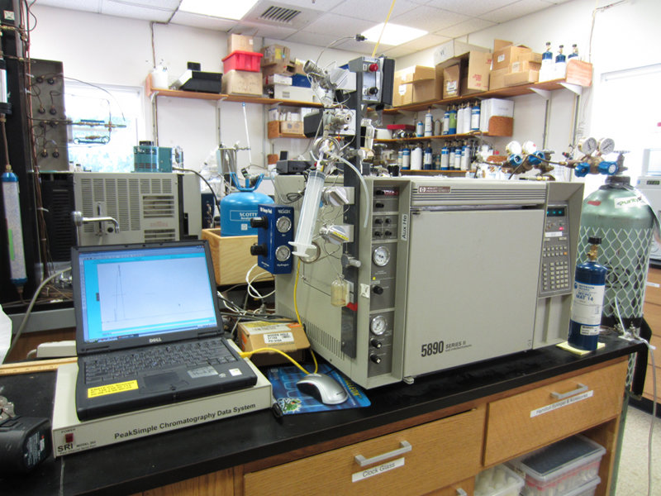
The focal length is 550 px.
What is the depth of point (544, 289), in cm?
127.2
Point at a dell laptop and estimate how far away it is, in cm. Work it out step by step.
Pixel: (149, 328)
Endpoints: (117, 245), (175, 401)
Span in pixels = sqrt((175 - 117)^2 + (401 - 245)^2) = 166 px
Actual span: about 32.2 cm
Depth = focal length * actual span / span in pixels = 550 * 32.2 / 166 = 106.7 cm
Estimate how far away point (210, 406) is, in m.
0.957
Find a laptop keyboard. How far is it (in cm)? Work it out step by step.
Pixel: (156, 360)
Endpoints: (85, 369), (227, 350)
Span in pixels = sqrt((227 - 85)^2 + (369 - 350)^2) = 143 px
Actual span: about 27.0 cm
Depth = focal length * actual span / span in pixels = 550 * 27.0 / 143 = 103.8 cm
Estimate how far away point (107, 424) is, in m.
0.885
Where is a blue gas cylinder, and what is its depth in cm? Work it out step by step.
Pixel: (587, 301)
Endpoints: (582, 349), (595, 237)
Span in pixels = sqrt((595 - 582)^2 + (349 - 237)^2) = 113 px
Actual span: about 27.1 cm
Depth = focal length * actual span / span in pixels = 550 * 27.1 / 113 = 131.9 cm
